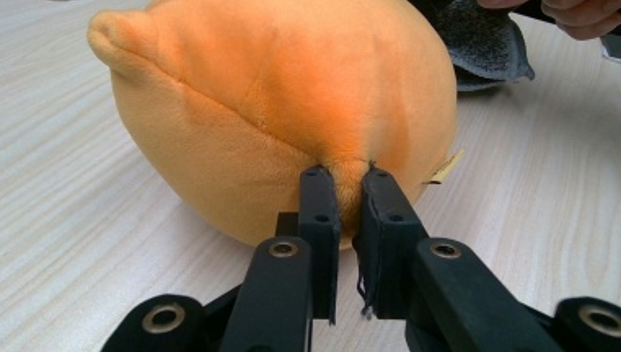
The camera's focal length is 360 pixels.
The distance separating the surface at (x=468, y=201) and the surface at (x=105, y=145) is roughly 0.208 m.
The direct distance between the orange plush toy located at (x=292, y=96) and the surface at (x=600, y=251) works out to 0.183 m.
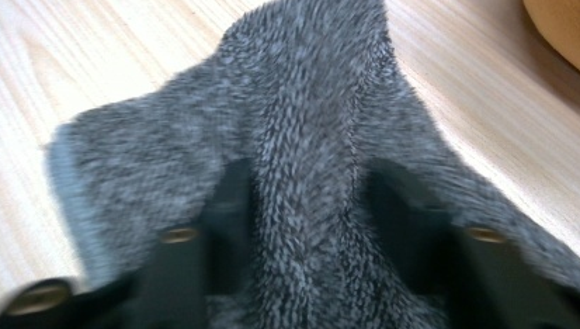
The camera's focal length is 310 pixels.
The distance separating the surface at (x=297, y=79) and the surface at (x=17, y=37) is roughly 0.135 m.
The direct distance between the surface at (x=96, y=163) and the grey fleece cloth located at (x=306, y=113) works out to 0.068 m.
